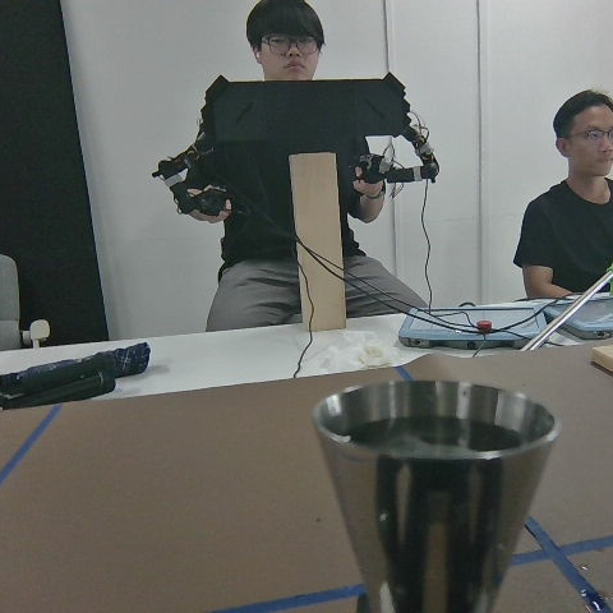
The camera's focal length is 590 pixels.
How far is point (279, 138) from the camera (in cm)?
125.6
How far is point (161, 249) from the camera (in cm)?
243.7
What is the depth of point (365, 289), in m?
1.65
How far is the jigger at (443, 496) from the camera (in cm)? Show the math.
Physical size ~ 4.8 cm
Endpoints: (336, 496), (534, 496)
Size in the image = 534 - 336 = 198 px
Depth = focal length * physical size / size in the image = 590 * 4.8 / 198 = 14.3 cm
